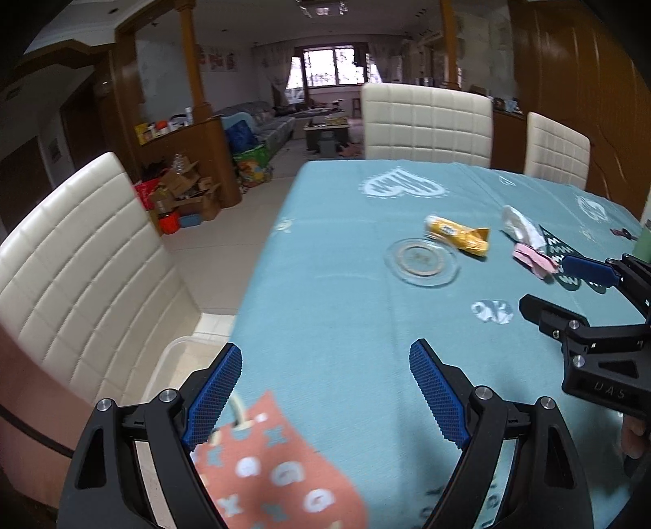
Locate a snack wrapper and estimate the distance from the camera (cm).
(458,236), 27 centimetres
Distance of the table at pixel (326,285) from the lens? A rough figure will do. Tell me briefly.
I'd estimate 26 centimetres.
